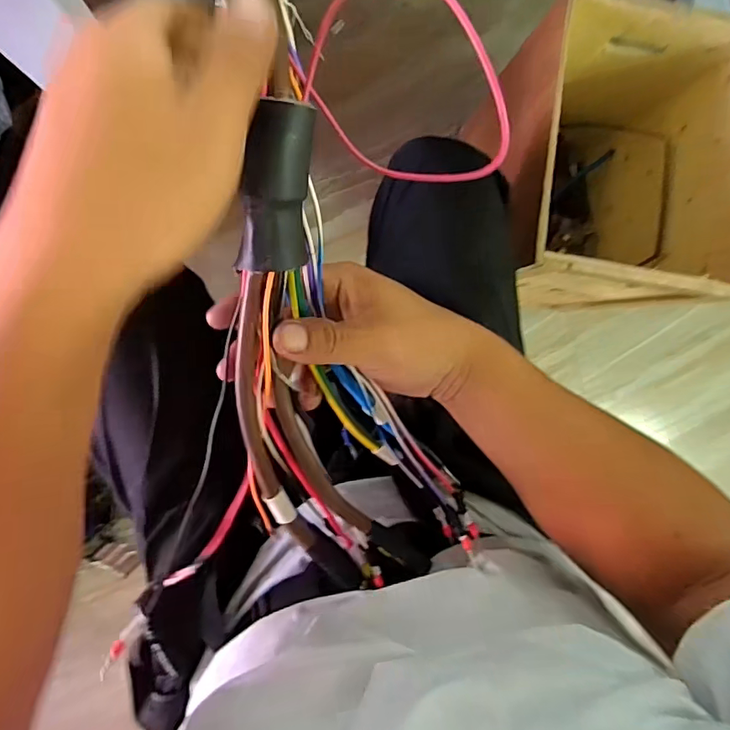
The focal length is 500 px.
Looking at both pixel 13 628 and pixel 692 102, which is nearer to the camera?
pixel 13 628

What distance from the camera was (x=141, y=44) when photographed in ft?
0.48

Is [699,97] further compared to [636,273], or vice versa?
[699,97]

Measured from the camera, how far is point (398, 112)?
1048 mm

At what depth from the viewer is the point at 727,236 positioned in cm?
64.8

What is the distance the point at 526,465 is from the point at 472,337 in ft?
0.28

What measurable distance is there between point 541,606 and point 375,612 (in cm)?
9.6

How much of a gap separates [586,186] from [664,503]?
858mm

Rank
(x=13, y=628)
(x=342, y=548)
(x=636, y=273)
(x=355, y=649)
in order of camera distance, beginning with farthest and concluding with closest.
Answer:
1. (x=636, y=273)
2. (x=342, y=548)
3. (x=355, y=649)
4. (x=13, y=628)

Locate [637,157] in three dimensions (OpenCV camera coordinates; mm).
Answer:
(459, -358, 823)

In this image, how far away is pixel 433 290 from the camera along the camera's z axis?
0.49 meters

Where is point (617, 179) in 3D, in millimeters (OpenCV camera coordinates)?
(450, -339, 877)

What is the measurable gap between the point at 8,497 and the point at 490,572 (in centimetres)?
26.4

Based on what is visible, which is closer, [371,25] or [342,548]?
[342,548]

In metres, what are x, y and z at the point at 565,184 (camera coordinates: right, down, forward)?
(0.421, -0.389, 1.027)

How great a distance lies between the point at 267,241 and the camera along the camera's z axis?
0.23 meters

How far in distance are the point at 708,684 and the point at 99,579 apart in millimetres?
440

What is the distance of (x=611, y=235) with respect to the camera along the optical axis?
88.9cm

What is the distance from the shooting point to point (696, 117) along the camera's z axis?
695mm

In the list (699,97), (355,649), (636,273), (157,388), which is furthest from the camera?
(699,97)

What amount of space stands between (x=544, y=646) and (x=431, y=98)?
3.346 ft

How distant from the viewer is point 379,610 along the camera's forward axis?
31.4 centimetres

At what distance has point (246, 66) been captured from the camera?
155mm
